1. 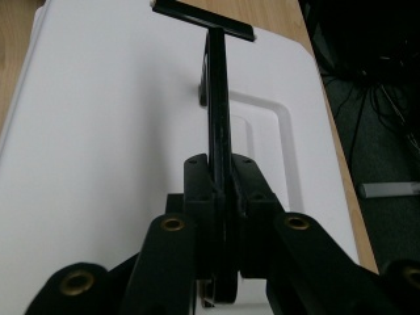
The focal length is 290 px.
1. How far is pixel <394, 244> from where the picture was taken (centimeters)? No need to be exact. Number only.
135
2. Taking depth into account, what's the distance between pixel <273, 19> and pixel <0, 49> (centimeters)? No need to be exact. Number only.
40
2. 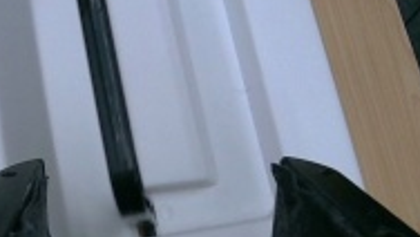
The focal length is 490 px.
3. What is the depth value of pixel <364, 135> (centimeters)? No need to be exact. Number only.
41
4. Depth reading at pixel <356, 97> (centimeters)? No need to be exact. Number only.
42
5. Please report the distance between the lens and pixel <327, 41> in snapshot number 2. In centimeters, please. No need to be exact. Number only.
42
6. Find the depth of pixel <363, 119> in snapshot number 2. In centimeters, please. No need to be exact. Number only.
41
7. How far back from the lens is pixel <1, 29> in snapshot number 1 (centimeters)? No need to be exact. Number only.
30
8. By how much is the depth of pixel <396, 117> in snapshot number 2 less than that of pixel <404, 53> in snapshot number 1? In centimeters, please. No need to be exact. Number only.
112
